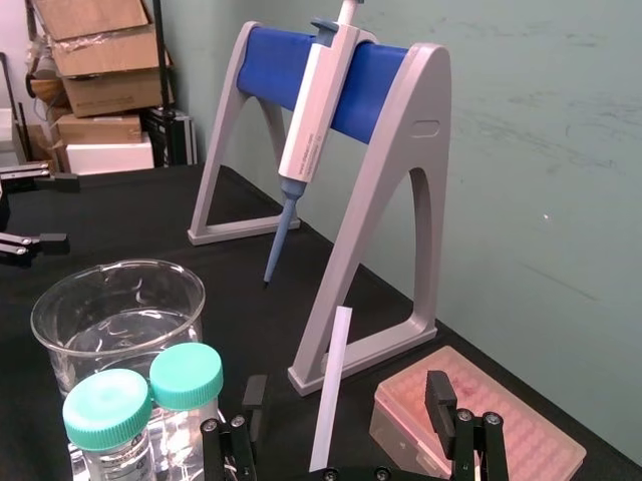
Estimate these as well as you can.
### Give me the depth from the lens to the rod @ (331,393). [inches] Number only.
6.5

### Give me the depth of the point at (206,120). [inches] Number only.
62.1

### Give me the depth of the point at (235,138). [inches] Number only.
55.7

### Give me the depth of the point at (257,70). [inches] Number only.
16.8

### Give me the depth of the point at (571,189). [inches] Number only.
22.0

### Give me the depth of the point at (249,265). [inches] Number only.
20.0

